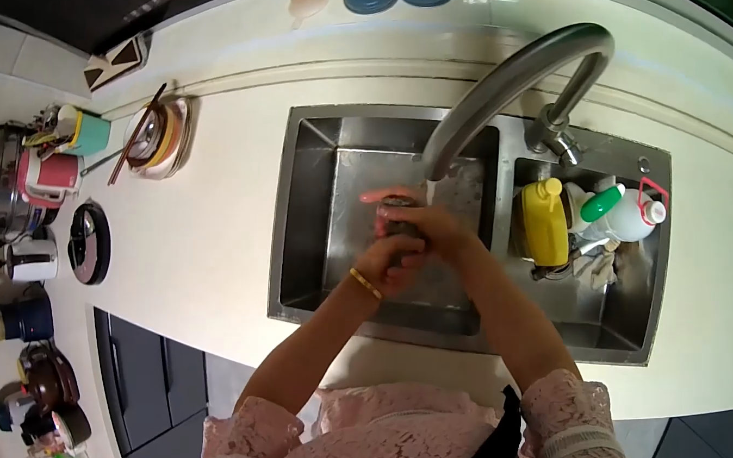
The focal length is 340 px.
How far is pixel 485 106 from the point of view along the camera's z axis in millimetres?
186

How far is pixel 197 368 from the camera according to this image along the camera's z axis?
1.46 m

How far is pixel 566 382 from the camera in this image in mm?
243

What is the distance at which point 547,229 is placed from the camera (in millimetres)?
497

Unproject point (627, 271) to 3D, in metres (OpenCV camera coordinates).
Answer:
(0.620, 0.083, 0.613)

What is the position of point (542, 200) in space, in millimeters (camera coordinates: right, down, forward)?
(292, -54, 505)

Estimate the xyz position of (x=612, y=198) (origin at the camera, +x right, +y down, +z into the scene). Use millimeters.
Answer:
(402, -62, 440)

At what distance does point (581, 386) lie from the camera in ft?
0.80

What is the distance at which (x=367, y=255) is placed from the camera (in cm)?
42.2

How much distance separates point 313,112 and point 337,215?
0.28m

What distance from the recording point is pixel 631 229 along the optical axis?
458 mm

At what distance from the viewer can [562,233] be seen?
1.607ft

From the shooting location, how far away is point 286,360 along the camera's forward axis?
1.187 ft
